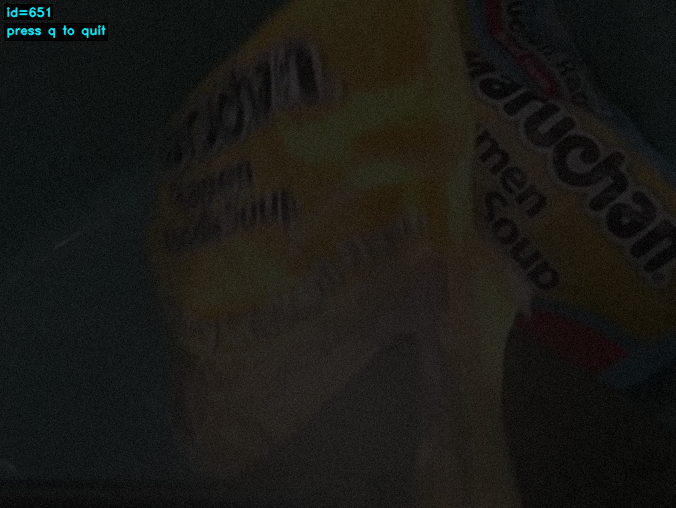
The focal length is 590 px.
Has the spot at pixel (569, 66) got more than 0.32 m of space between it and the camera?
Nope.

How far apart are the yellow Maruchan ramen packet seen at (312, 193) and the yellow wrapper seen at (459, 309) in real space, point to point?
Approximately 0.047 m.

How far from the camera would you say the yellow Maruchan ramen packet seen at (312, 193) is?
Approximately 0.134 m.

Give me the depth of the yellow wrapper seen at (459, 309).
Approximately 0.104 m.

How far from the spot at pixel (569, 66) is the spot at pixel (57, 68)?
Approximately 0.139 m.

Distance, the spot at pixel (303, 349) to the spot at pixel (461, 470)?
Approximately 0.056 m.

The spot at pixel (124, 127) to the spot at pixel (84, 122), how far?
Approximately 0.013 m.

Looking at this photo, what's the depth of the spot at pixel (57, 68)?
Approximately 0.164 m.

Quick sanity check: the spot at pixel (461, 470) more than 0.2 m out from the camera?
Nope.

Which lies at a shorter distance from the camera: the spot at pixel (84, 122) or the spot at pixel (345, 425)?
The spot at pixel (345, 425).

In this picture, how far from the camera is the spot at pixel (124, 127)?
Approximately 0.195 m.

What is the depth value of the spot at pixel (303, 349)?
Approximately 0.148 m.

